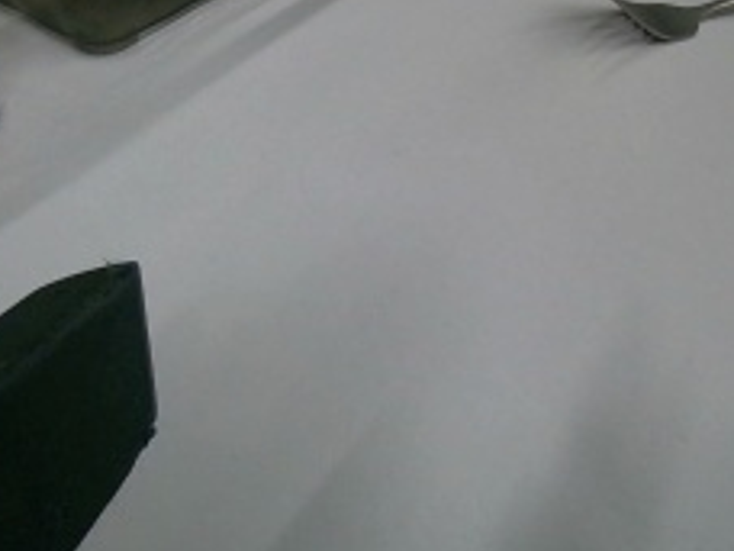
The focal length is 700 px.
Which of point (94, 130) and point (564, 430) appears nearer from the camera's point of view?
point (564, 430)

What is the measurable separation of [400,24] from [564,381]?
0.141 metres

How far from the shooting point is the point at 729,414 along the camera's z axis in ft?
0.487

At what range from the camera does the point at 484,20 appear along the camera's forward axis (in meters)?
0.239

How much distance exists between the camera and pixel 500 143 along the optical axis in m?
0.200

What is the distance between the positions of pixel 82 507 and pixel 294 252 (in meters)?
0.100

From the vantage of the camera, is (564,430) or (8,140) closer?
(564,430)

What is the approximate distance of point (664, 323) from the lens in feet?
0.534

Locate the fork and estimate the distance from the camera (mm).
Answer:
[713,4], 252 mm

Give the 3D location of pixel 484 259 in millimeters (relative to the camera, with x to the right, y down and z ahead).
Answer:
(30, -4, 173)

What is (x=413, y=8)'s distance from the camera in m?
0.241

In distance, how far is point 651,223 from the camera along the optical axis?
0.183m

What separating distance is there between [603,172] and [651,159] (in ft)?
0.058

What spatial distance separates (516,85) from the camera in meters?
0.218

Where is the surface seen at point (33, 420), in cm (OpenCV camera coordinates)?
(-3.1, 1.3, 6.8)

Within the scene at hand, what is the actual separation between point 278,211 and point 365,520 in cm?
8.1

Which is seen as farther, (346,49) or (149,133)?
(346,49)

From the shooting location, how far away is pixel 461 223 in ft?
0.590
